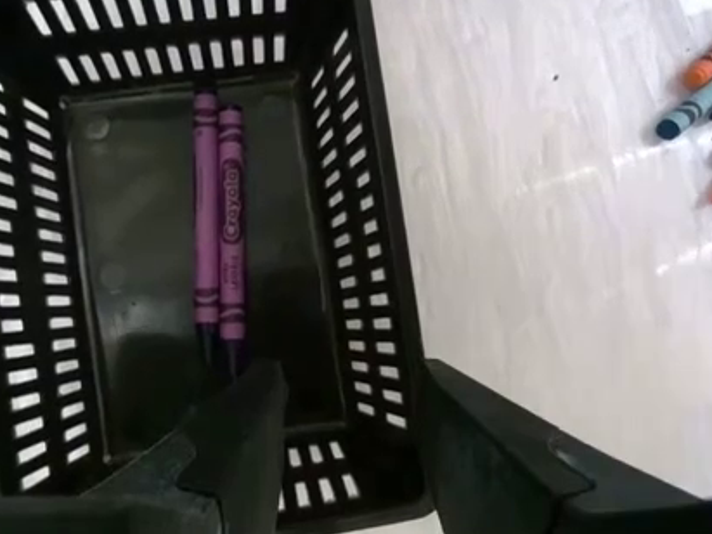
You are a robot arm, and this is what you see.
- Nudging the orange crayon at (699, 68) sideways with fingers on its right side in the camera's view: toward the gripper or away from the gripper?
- Toward the gripper.
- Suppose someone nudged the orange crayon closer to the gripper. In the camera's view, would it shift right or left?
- Left.
